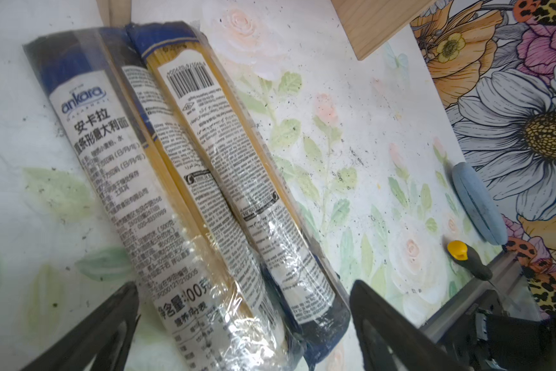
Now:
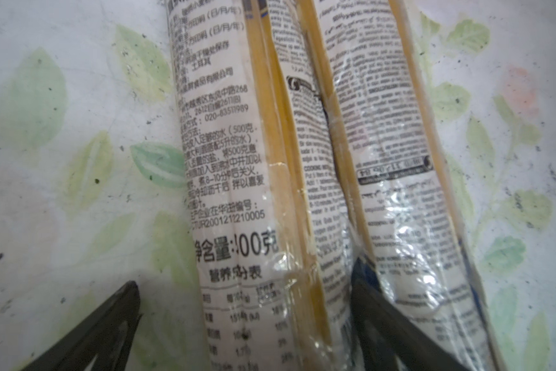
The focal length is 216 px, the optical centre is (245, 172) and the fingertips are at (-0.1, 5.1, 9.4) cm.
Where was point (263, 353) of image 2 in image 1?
[221, 347]
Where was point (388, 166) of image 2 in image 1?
[256, 206]
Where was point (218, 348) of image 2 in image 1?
[195, 362]
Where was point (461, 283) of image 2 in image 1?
[307, 254]
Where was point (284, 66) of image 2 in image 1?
[180, 170]
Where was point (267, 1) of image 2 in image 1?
[154, 128]
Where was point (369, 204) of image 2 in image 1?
[253, 231]
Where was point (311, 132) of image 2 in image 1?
[209, 205]
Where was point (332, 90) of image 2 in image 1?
[213, 168]
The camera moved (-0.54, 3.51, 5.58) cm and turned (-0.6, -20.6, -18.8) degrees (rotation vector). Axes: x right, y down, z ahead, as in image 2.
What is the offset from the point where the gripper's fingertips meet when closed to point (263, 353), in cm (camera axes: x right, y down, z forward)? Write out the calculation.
Match in image 1: (221, 347)
Lens distortion: small, but non-square pixels can throw off triangulation
Depth ≈ 7.6 cm
Right of the camera ≈ 0.6 cm
Down from the camera ≈ 5.9 cm
From the fingertips = (right, down, depth) − fingertips = (0.6, 5.9, 7.6) − (-0.1, 5.1, 9.4) = (0.7, 0.8, -1.8) cm
Would the fingertips close on that exact spot? yes
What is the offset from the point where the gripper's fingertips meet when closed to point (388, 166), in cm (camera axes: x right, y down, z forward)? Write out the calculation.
Match in image 1: (256, 206)
Lens distortion: small
With the camera's turn undone = (256, 206) rotated by (0.6, 20.6, 18.8) degrees = (325, 221)
Parallax in x = 325 − 388 = -63 px
Pixels from centre = 325 − 245 = 80 px
Depth = (focal length × move right − pixels from centre × move ahead) / parallax = (216 × (-0.54) − 80 × 5.58) / (-63) = (-116.64 − 446.4) / (-63) = -563.04 / (-63) = 8.9 cm
Right of the camera = (x − centre x) × depth / focal length = (388 − 245) × 8.9 / 216 = 5.9 cm
Down from the camera = (y − centre y) × depth / focal length = (166 − 172) × 8.9 / 216 = -0.2 cm
From the fingertips = (right, down, depth) − fingertips = (5.9, -0.2, 8.9) − (-0.1, 5.1, 9.4) = (6.0, -5.3, -0.5) cm
Would the fingertips close on that exact spot? no
